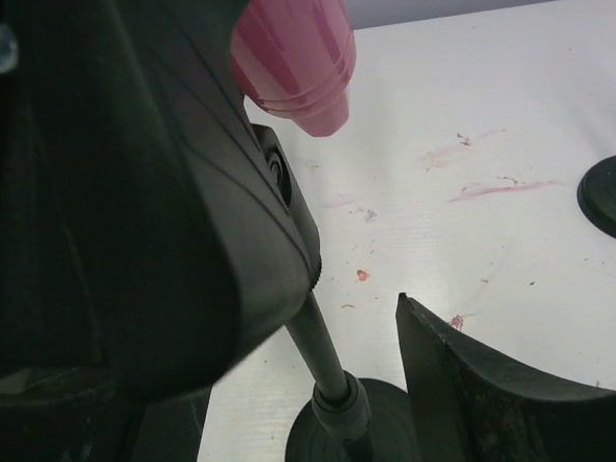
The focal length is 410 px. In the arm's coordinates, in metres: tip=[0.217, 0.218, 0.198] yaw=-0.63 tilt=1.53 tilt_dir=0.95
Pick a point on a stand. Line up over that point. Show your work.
Stand: at (349, 452)
Spot straight below the gripper: (350, 438)
Offset right in the image ≈ 0.001 m
Offset up in the image ≈ -0.017 m
Image right, in the arm's axes = (cos(yaw), sin(yaw)) = (cos(-0.63), sin(-0.63)) = (0.808, -0.589)
Image up, in the arm's axes = (-sin(yaw), cos(yaw)) = (0.589, 0.808)
Move = offset right × image right + offset up × image up = 0.001 × (0.808, -0.589) + (-0.017) × (0.589, 0.808) = (-0.009, -0.014) m
Target = tip + move = (0.217, 0.218) + (-0.009, -0.014) = (0.208, 0.204) m
Distance to move = √((-0.009)² + (-0.014)²) = 0.017 m
Lined up before moving (within 0.02 m)? 0.017 < 0.02, so yes
